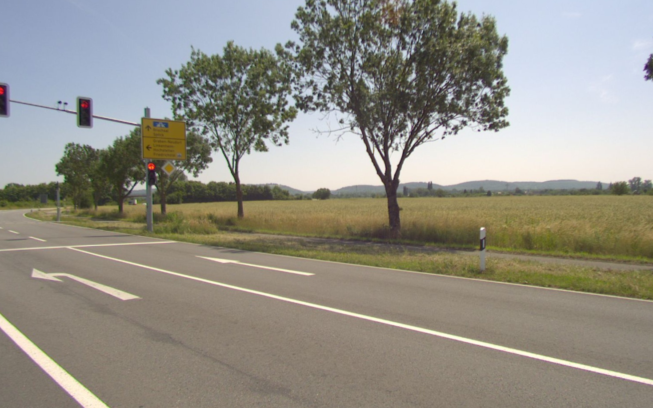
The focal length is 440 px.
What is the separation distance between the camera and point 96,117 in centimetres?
2076

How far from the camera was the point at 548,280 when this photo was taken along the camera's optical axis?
343 inches

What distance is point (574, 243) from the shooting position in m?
16.4

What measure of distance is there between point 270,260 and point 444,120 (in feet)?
44.1

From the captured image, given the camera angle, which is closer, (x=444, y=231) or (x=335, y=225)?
(x=444, y=231)

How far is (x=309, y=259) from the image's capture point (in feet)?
41.5

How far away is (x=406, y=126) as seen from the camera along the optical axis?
20687 millimetres

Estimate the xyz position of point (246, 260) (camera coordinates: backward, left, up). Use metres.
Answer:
(-12.21, 2.20, -1.49)

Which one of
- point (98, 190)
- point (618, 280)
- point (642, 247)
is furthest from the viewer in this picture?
point (98, 190)

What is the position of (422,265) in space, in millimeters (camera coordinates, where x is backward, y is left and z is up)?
(-10676, -2307, -1442)

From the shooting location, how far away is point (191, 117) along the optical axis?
2991 cm

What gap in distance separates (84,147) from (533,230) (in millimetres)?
62793

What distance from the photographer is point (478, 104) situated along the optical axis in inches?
825

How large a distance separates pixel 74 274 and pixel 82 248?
21.7 feet

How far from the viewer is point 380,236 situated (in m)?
21.5

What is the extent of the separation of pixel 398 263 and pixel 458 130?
878 centimetres

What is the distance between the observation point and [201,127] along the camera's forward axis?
1276 inches

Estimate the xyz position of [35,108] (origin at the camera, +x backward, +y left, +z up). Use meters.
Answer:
(-19.23, 12.55, 4.03)

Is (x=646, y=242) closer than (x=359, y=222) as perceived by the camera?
Yes

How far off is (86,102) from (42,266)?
12.2m

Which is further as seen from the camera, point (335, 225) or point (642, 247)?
point (335, 225)

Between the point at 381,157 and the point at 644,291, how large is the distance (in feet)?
50.7

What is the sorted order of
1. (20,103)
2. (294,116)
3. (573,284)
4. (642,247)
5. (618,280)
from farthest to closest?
(294,116)
(20,103)
(642,247)
(618,280)
(573,284)
